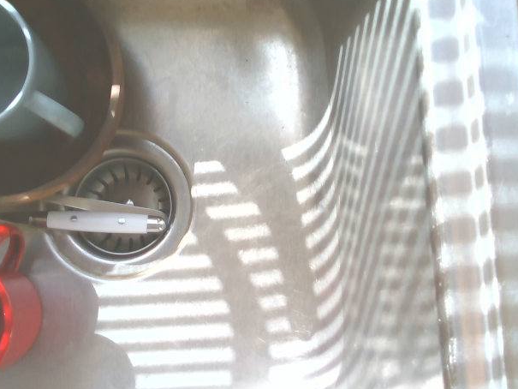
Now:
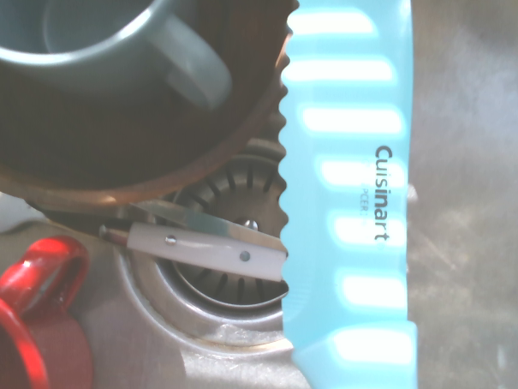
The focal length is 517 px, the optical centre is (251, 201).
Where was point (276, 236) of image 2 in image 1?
[145, 206]
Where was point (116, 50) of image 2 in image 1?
[8, 115]
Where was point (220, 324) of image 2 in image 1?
[114, 264]
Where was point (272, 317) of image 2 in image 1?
[146, 255]
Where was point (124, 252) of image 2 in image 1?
[48, 231]
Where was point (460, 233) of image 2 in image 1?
[249, 185]
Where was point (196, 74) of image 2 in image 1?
[57, 121]
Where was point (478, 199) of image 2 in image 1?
[256, 163]
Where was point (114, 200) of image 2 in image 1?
[28, 197]
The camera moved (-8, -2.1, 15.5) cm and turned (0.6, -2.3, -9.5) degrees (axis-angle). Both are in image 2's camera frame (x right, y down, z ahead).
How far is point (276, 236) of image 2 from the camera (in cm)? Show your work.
Match in image 1: (145, 206)
Lens distortion: small
Without the rotation = (145, 206) rotated by (-0.6, 2.3, 9.5) degrees = (167, 196)
Shift in x = 167 − 276 = -109 px
Pixels from centre = 167 − 251 = -84 px
Depth = (focal length × move right − pixels from centre × move ahead) ÷ shift = (517 × (-8) − (-84) × 15.5) ÷ (-109) = (-4136 − (-1302)) ÷ (-109) = -2834 ÷ (-109) = 26.0 cm
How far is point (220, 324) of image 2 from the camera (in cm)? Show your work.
Match in image 1: (114, 264)
Lens distortion: small
Without the rotation = (114, 264) rotated by (-0.6, 2.3, 9.5) degrees = (127, 247)
Shift in x = 127 − 220 = -93 px
Pixels from centre = 127 − 251 = -124 px
Depth = (focal length × move right − pixels from centre × move ahead) ÷ shift = (517 × (-8) − (-124) × 15.5) ÷ (-93) = (-4136 − (-1922)) ÷ (-93) = -2214 ÷ (-93) = 23.8 cm
